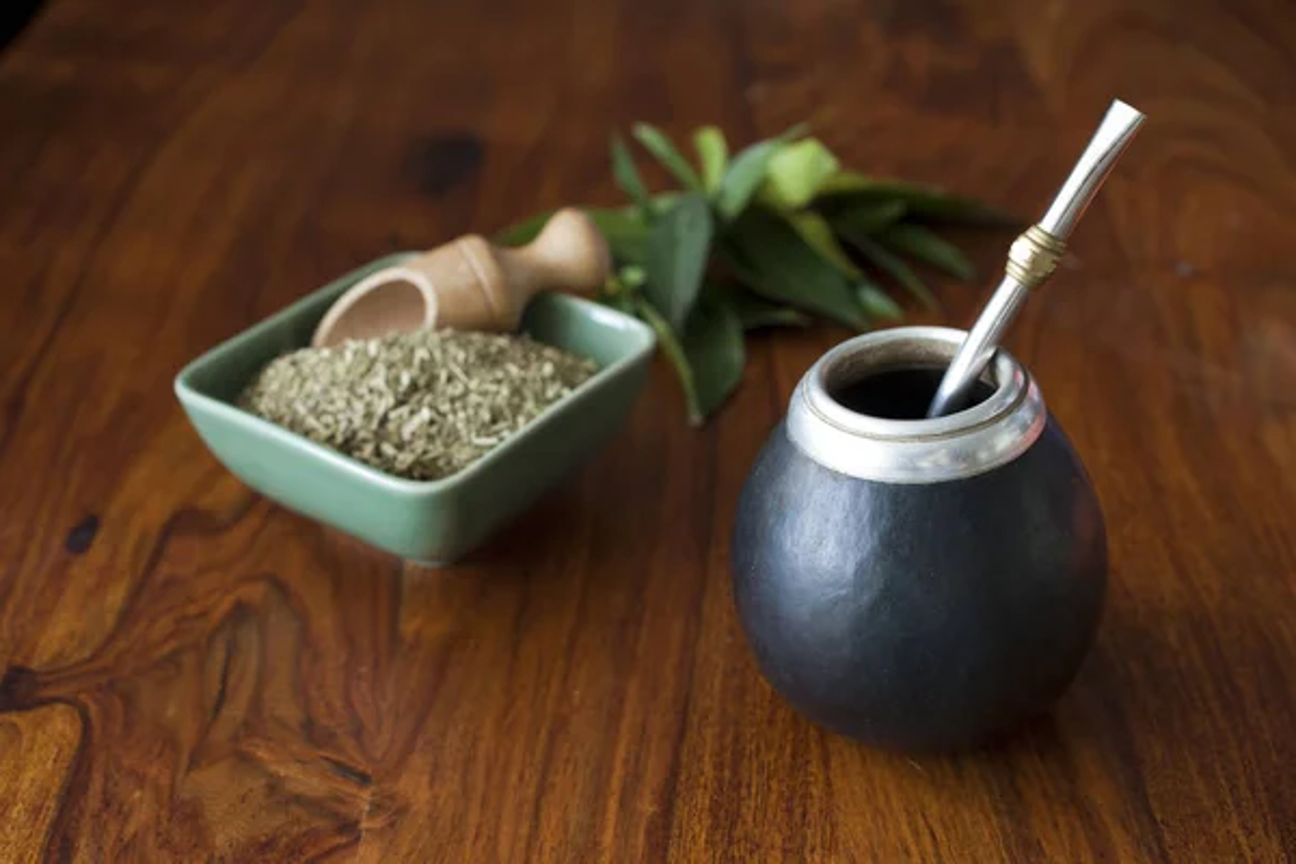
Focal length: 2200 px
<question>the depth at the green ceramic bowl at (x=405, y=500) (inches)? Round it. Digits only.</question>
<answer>23</answer>
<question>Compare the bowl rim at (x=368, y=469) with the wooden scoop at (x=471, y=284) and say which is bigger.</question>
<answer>bowl rim</answer>
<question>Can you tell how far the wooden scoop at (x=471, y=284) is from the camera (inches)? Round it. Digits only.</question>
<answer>26</answer>
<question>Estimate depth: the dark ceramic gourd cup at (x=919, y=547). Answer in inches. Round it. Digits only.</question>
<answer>20</answer>
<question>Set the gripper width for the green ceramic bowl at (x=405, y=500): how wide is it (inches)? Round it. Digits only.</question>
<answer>5</answer>
